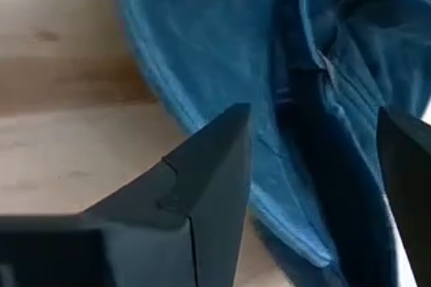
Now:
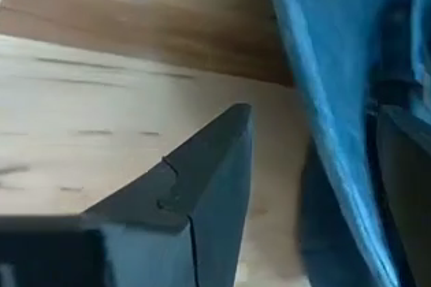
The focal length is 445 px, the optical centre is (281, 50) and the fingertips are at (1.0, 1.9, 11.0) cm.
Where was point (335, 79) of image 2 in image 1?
[235, 84]
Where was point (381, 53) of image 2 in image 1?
[282, 48]
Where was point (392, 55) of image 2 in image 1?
[292, 47]
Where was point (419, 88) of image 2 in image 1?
[325, 72]
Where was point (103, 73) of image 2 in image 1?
[7, 135]
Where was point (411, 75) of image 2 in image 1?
[312, 63]
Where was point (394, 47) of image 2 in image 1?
[293, 39]
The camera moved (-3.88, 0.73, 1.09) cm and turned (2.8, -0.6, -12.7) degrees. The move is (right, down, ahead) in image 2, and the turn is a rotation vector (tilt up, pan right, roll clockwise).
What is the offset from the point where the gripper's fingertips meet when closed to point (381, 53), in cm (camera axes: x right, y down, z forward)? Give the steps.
Same point in image 1: (282, 48)
Lens distortion: small
Corrected for the turn = (282, 48) rotated by (-2.8, 0.6, 12.7) degrees = (285, 70)
Shift in x = 285 − 381 = -96 px
Pixels from centre = 285 − 281 = 4 px
Depth = (focal length × move right − pixels from centre × move ahead) ÷ shift = (445 × (-3.88) − 4 × 1.09) ÷ (-96) = (-1726.6 − 4.36) ÷ (-96) = -1730.96 ÷ (-96) = 18.0 cm
Right of the camera = (x − centre x) × depth ÷ focal length = (381 − 281) × 18.0 ÷ 445 = 4.0 cm
Down from the camera = (y − centre y) × depth ÷ focal length = (53 − 50) × 18.0 ÷ 445 = 0.1 cm
Offset = (right, down, depth) − fingertips = (4.0, 0.1, 18.0) − (1.0, 1.9, 11.0) = (3.0, -1.8, 7.0) cm
Is that point where the fingertips would close? no
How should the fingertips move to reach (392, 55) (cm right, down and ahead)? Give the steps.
Same point in image 1: (292, 47)
Lens distortion: small
Corrected for the turn = (292, 47) rotated by (-2.8, 0.6, 12.7) degrees = (295, 72)
Shift in x = 295 − 392 = -97 px
Pixels from centre = 295 − 281 = 14 px
Depth = (focal length × move right − pixels from centre × move ahead) ÷ shift = (445 × (-3.88) − 14 × 1.09) ÷ (-97) = (-1726.6 − 15.26) ÷ (-97) = -1741.86 ÷ (-97) = 18.0 cm
Right of the camera = (x − centre x) × depth ÷ focal length = (392 − 281) × 18.0 ÷ 445 = 4.5 cm
Down from the camera = (y − centre y) × depth ÷ focal length = (55 − 50) × 18.0 ÷ 445 = 0.2 cm
Offset = (right, down, depth) − fingertips = (4.5, 0.2, 18.0) − (1.0, 1.9, 11.0) = (3.5, -1.7, 7.0) cm
Is that point where the fingertips would close? no
